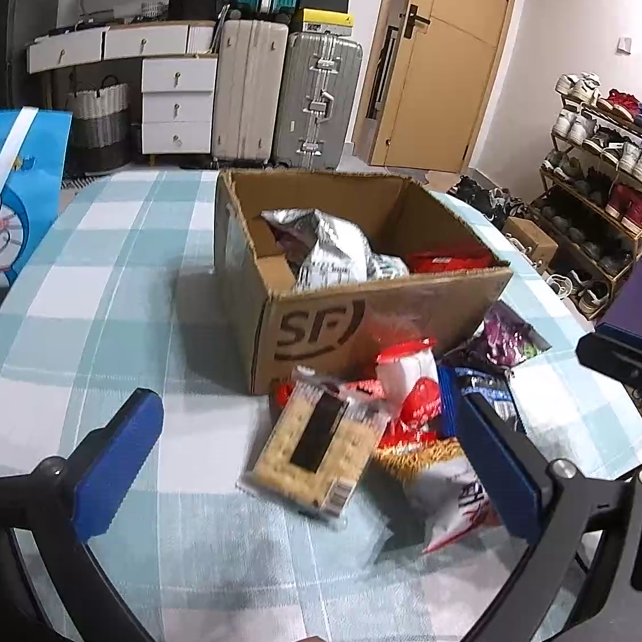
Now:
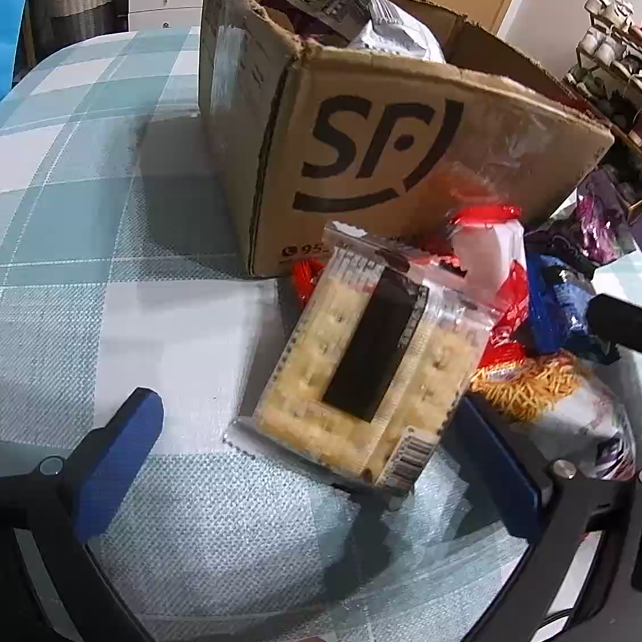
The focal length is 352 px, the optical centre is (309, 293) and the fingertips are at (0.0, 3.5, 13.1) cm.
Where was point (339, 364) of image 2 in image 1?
[298, 442]
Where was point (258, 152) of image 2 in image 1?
[254, 333]
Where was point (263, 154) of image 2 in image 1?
[256, 338]
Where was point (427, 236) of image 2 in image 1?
[364, 365]
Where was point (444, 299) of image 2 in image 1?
[358, 407]
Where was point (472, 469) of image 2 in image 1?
[392, 510]
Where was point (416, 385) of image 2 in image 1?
[340, 453]
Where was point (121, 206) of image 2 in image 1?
[166, 345]
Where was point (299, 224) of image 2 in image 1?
[279, 367]
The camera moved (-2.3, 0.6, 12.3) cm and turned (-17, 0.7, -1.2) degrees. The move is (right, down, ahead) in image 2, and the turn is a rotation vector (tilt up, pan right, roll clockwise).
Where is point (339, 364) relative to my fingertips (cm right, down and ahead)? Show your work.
Same point in image 1: (298, 442)
Lens distortion: small
Corrected for the turn = (298, 442) rotated by (17, -0.7, 1.2) degrees = (293, 329)
Parallax in x = 293 - 339 = -46 px
Pixels from centre = 293 - 309 = -16 px
Depth = (focal length * move right - pixels from centre * move ahead) / parallax = (352 * (-2.3) - (-16) * 12.3) / (-46) = (-809.6 - (-196.8)) / (-46) = -612.8 / (-46) = 13.3 cm
Right of the camera = (x - centre x) * depth / focal length = (339 - 309) * 13.3 / 352 = 1.1 cm
Down from the camera = (y - centre y) * depth / focal length = (364 - 293) * 13.3 / 352 = 2.7 cm
Offset = (right, down, depth) - fingertips = (1.1, 2.7, 13.3) - (0.0, 3.5, 13.1) = (1.1, -0.8, 0.2) cm
Between the fingers? yes
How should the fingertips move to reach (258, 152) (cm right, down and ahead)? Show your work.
Same point in image 1: (254, 333)
Lens distortion: too large to triangulate
Depth ≈ 12.3 cm
Right of the camera ≈ -1.9 cm
Down from the camera ≈ -5.3 cm
Offset = (right, down, depth) - fingertips = (-1.9, -5.3, 12.3) - (0.0, 3.5, 13.1) = (-1.9, -8.8, -0.8) cm
Between the fingers? no
